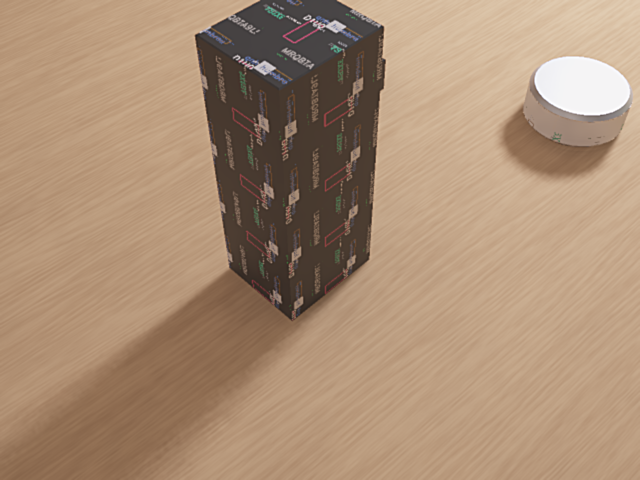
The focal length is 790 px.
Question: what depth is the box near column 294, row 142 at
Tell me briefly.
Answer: 16.8 inches from the camera.

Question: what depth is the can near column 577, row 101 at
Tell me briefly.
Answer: 25.3 inches from the camera.

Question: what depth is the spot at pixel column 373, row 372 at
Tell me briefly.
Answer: 20.3 inches from the camera.

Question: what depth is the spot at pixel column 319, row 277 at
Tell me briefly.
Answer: 21.1 inches from the camera.

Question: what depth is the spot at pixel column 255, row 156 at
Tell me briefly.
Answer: 17.6 inches from the camera.

